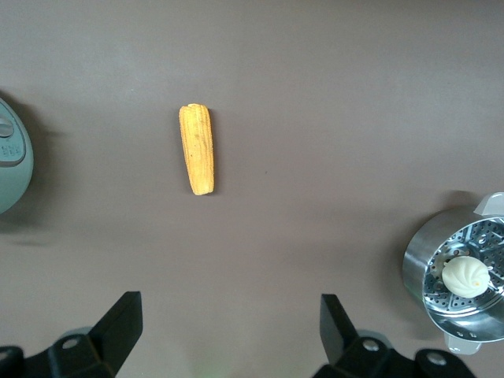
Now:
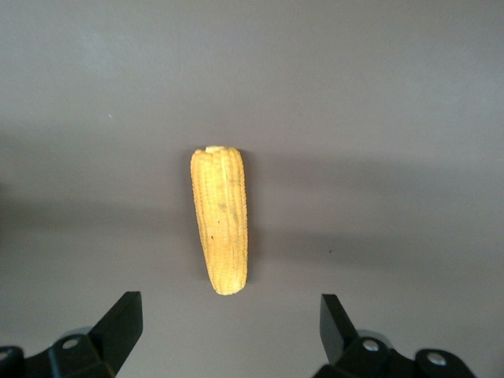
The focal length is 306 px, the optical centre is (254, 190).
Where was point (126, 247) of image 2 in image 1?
[139, 173]
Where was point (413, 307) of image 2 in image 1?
[323, 210]
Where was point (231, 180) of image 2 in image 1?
[202, 121]
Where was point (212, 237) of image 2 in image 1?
[191, 155]
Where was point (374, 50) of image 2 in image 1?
[282, 49]
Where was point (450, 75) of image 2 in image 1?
[326, 62]
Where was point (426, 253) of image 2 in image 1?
[326, 172]
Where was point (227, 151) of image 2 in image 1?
[199, 105]
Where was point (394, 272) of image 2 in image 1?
[308, 185]
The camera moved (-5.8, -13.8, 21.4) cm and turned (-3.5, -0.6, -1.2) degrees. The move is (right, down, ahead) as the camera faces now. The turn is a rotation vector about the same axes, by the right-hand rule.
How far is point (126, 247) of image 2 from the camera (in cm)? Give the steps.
Same point in image 1: (139, 173)
Lens distortion: small
With the camera's turn undone = (139, 173) rotated by (3.5, 0.6, 1.2) degrees = (143, 152)
Parallax in y = 152 - 247 = -95 px
Pixels from centre = 152 - 190 = -38 px
Depth = (focal length × move down - pixels from centre × move ahead) / parallax = (306 × (-13.8) - (-38) × 21.4) / (-95) = (-4222.8 - (-813.2)) / (-95) = -3409.6 / (-95) = 35.9 cm
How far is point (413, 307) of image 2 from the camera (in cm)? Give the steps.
Same point in image 1: (323, 210)
Lens distortion: small
With the camera's turn undone = (323, 210) rotated by (3.5, 0.6, 1.2) degrees = (326, 193)
Parallax in y = 193 - 307 = -114 px
Pixels from centre = 193 - 190 = 3 px
Depth = (focal length × move down - pixels from centre × move ahead) / parallax = (306 × (-13.8) - 3 × 21.4) / (-114) = (-4222.8 - 64.2) / (-114) = -4287 / (-114) = 37.6 cm
